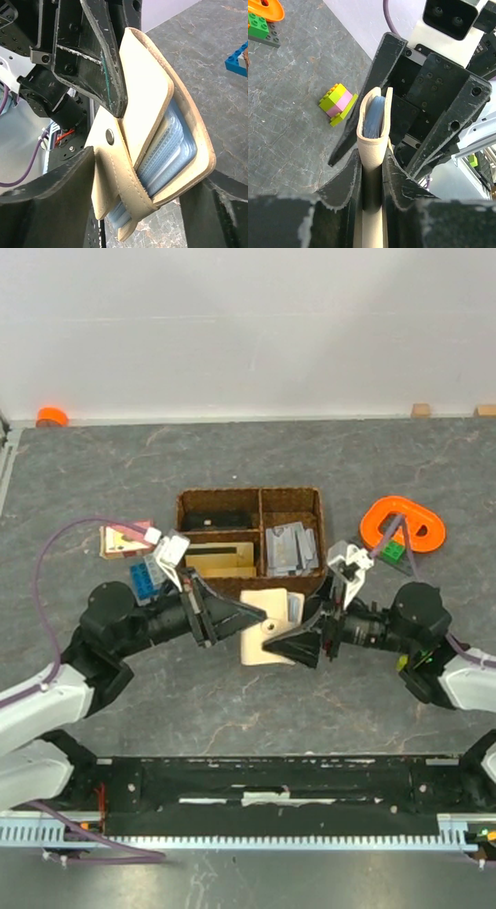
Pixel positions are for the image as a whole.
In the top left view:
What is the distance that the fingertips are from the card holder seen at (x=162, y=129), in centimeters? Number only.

5.6

